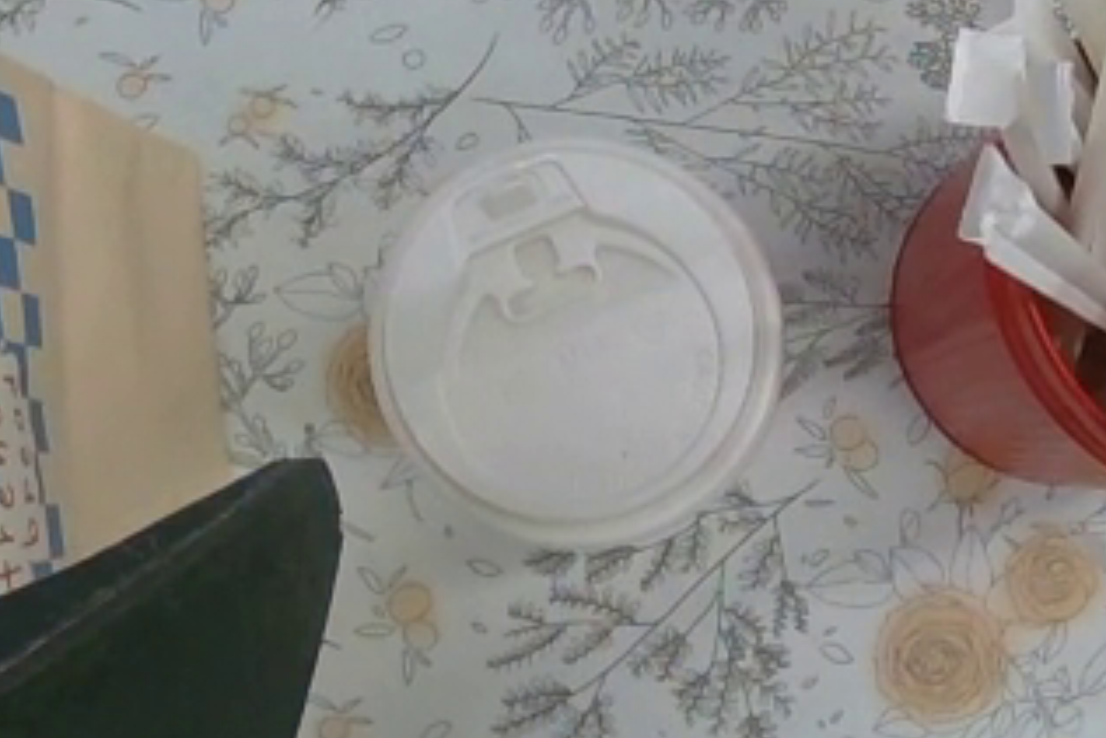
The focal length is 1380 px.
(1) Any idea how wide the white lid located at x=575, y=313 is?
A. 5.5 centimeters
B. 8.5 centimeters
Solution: B. 8.5 centimeters
